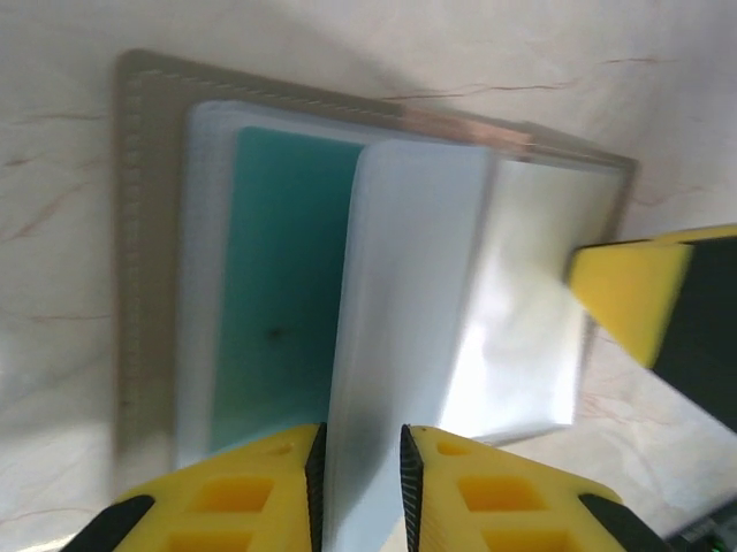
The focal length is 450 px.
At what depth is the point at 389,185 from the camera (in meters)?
0.095

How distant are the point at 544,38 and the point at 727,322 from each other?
0.085 metres

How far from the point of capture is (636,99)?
0.145 meters

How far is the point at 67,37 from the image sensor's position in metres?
0.073

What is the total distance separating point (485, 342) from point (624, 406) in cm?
12.3

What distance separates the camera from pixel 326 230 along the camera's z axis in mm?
106

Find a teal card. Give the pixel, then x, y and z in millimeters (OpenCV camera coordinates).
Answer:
(282, 288), at (-18, 2, 106)

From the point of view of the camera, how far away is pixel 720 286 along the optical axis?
0.353 ft

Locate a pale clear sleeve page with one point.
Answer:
(403,311)

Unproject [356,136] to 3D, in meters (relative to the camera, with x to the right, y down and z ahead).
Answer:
(-0.001, -0.032, 0.103)

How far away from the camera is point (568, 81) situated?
5.06 inches

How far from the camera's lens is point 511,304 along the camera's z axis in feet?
0.478

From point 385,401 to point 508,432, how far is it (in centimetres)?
9.0

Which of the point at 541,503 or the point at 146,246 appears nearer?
the point at 541,503

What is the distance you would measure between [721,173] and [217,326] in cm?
20.9

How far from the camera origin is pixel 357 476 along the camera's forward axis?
0.336 feet

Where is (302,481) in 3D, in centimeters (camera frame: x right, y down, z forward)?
(-0.9, 3.0, 6.7)

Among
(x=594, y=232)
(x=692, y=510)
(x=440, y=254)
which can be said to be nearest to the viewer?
(x=440, y=254)

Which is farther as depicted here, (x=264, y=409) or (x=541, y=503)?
(x=264, y=409)
